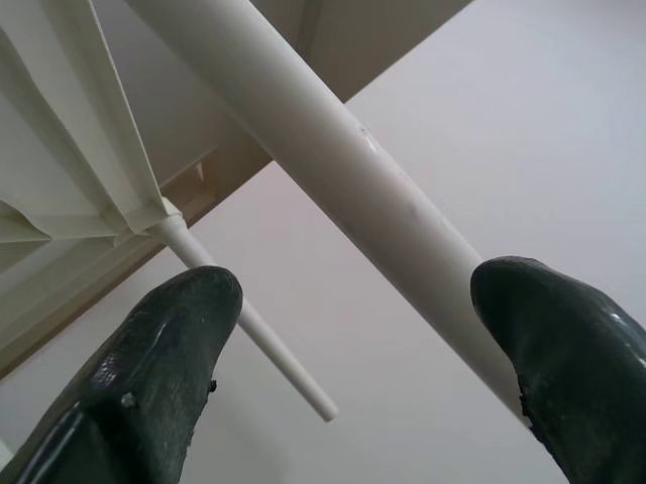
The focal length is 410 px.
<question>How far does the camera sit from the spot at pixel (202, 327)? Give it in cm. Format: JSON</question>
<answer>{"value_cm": 7.8}</answer>
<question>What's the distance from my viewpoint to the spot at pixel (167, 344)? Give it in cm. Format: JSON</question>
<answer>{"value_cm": 6.6}</answer>
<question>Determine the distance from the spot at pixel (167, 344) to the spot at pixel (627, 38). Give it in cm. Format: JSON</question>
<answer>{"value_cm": 110.3}</answer>
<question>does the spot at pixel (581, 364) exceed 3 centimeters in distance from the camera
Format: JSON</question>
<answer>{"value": true}</answer>
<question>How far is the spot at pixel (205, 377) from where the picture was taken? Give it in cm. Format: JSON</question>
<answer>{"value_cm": 8.0}</answer>
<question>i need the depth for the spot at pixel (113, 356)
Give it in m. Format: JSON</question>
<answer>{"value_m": 0.061}</answer>
